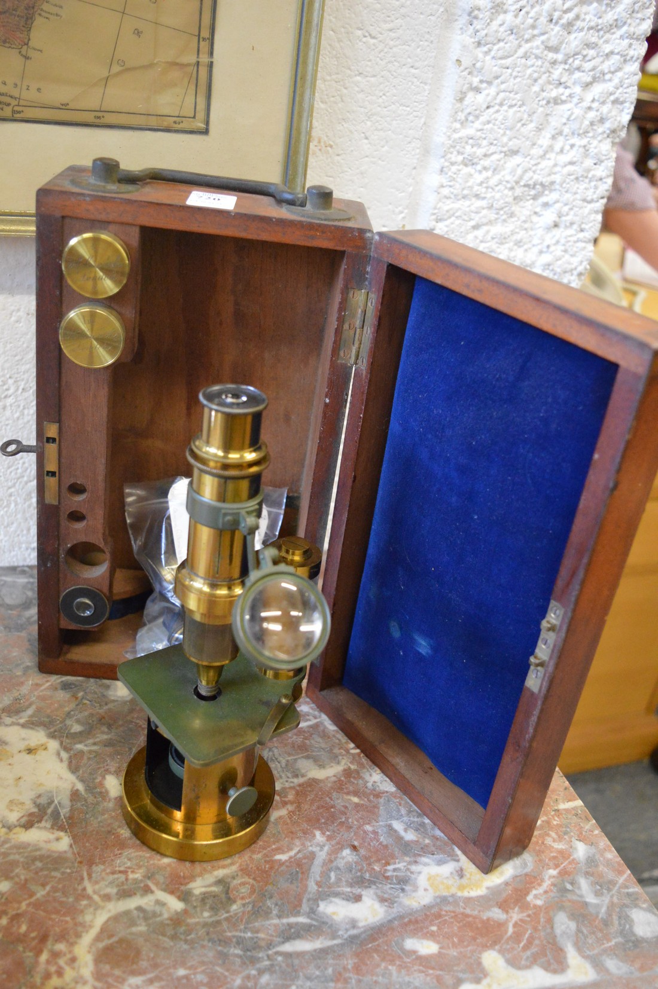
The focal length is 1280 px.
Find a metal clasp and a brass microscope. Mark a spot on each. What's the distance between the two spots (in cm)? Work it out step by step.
Metal clasp: at (544, 646), depth ≈ 61.8 cm
Brass microscope: at (222, 654), depth ≈ 64.7 cm
Gap in the image plane ≈ 15.8 cm
Depth gap = 64.7 - 61.8 = 2.9 cm
Total distance = sqrt(gap in the image plane^2 + depth gap^2) = sqrt(15.8^2 + 2.9^2) = 16.1 cm
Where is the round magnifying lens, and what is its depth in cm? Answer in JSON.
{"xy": [281, 620], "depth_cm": 59.3}
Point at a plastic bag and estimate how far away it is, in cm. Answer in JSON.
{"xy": [171, 551], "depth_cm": 78.1}
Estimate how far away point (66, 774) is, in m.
0.699
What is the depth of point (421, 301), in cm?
67.8
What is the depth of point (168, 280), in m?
0.739
